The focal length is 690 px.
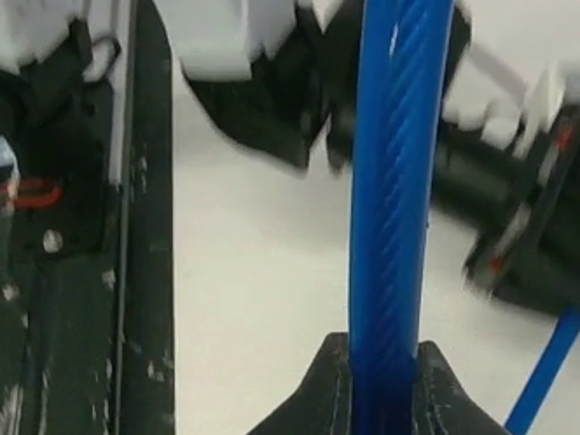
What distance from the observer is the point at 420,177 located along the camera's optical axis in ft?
0.32

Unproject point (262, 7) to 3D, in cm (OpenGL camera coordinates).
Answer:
(-1.3, 10.8, -36.7)

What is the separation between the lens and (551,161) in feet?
1.22

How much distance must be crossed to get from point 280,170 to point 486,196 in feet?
0.82

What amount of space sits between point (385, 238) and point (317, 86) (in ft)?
0.97

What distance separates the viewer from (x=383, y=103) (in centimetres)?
9.4

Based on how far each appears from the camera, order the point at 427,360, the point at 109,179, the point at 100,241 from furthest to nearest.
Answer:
the point at 109,179 > the point at 100,241 > the point at 427,360

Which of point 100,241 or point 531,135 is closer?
point 531,135

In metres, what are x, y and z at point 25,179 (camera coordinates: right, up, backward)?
(-0.212, 0.030, -0.595)

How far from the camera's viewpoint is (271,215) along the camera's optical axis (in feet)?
1.84

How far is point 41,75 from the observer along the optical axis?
0.50 m

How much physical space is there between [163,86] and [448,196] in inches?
14.86

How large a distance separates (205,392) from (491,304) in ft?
0.69

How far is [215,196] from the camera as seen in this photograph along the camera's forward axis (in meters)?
0.58

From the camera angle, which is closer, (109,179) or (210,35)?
(210,35)

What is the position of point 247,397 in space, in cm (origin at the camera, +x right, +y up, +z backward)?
(-2.8, -12.2, -46.6)

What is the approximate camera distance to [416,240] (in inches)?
4.03

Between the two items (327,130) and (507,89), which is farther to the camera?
(507,89)

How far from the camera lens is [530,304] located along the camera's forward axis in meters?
0.36

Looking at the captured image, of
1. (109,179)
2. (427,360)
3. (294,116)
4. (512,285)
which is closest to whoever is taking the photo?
(427,360)

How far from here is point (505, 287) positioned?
363mm

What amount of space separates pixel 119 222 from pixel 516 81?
1.223 feet

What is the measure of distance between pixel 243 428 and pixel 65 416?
12.1 cm
